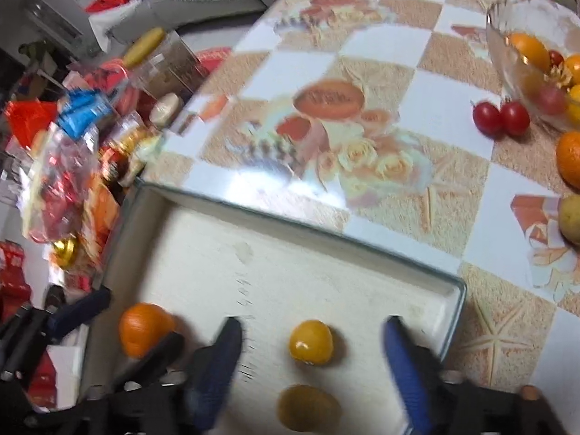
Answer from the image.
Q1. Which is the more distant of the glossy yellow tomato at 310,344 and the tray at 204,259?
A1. the tray

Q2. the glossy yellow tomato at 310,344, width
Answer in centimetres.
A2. 2.1 centimetres

